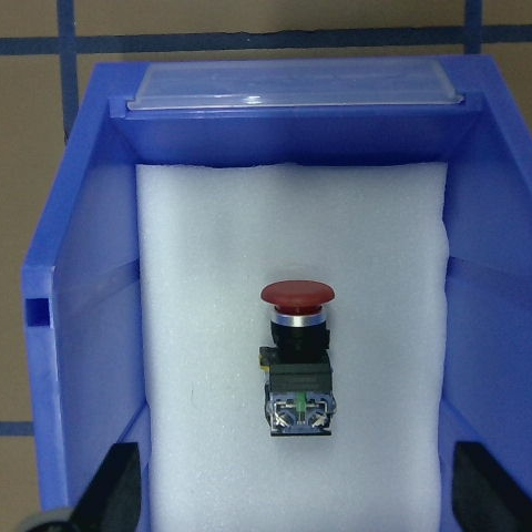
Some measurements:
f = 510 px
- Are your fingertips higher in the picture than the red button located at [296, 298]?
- No.
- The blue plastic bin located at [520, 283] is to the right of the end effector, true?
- Yes.
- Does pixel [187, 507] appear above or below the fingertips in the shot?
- Pixel [187, 507] appears below the fingertips in the shot.
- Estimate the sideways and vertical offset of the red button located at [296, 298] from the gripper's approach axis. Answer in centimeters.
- To center the red button located at [296, 298] on the tool axis, the gripper moves 0.4 cm to the right and 3.1 cm up.
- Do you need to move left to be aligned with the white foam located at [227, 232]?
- Yes.
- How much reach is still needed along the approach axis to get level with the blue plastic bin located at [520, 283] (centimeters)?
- I'd say 5.2 cm.
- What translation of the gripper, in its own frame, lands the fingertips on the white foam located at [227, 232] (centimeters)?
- Go 3.2 cm to the left, 6.3 cm up and 13.3 cm forward.
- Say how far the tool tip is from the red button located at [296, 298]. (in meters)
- 0.103 m from the fingertips.
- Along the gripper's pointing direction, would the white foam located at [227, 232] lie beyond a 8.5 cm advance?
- Yes.
